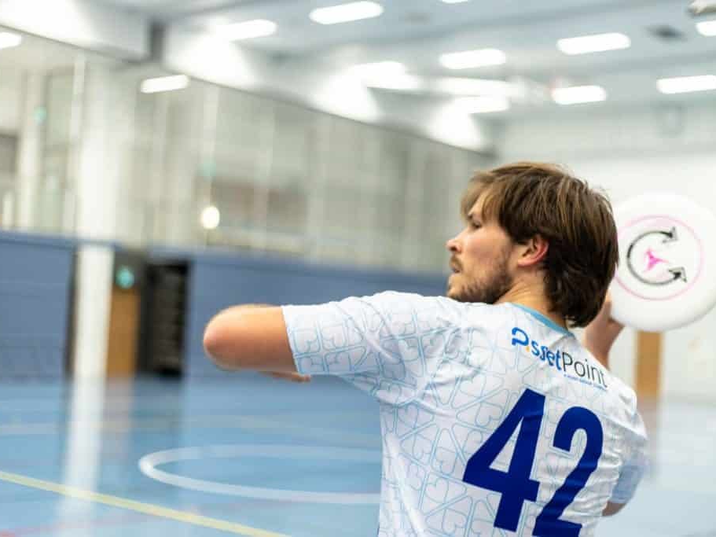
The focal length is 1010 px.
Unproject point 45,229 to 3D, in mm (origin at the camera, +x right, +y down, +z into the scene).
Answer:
(-6838, -859, 22218)

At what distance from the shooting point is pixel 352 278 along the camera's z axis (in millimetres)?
29299

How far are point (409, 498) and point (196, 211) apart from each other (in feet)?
79.3

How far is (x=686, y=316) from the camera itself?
3.07 meters

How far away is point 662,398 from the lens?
2994 cm

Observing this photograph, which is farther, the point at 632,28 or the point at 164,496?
the point at 632,28

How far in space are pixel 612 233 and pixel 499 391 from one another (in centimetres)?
44

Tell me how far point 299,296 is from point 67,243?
716cm

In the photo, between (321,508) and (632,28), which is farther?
(632,28)

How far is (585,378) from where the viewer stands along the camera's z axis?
7.34 ft

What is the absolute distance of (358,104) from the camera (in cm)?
2984

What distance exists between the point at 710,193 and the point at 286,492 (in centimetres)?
2385

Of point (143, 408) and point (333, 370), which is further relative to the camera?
point (143, 408)

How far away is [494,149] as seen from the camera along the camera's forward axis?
34272 mm

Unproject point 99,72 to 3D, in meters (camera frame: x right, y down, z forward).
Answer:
(-6.19, -4.69, 24.32)

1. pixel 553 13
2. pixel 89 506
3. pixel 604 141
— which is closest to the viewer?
pixel 89 506

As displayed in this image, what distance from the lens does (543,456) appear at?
2.15m

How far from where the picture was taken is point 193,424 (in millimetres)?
14670

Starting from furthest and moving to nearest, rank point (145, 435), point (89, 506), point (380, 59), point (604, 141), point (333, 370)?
point (604, 141) > point (380, 59) > point (145, 435) > point (89, 506) > point (333, 370)

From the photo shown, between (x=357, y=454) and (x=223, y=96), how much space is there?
1579cm

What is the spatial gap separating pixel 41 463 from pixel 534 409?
8762 mm

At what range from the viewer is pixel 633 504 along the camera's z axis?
31.3 feet

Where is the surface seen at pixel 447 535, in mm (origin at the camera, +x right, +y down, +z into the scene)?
(187, 557, 2118)
